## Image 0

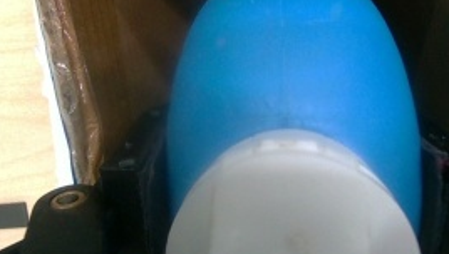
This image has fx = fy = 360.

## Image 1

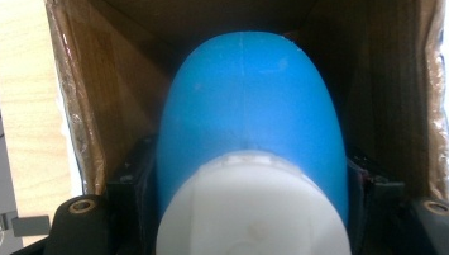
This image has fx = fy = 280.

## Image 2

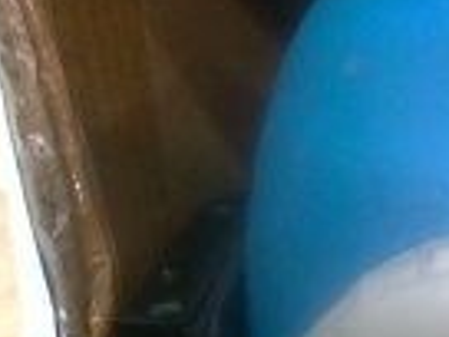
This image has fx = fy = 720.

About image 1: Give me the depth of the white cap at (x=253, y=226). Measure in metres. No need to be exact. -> 0.05
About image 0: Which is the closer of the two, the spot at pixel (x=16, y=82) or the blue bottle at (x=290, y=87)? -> blue bottle at (x=290, y=87)
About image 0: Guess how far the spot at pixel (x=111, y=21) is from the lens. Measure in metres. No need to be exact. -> 0.10
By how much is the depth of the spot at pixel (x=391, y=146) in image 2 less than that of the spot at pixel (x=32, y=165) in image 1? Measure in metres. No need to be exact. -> 0.21
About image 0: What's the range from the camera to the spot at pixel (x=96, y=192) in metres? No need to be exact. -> 0.07
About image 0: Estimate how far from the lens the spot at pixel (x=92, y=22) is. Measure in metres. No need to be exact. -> 0.09
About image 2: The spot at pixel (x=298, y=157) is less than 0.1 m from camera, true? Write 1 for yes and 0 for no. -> 1
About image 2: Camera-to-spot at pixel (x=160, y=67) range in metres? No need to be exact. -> 0.11
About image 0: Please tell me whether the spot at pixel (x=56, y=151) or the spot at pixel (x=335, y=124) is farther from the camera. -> spot at pixel (x=56, y=151)
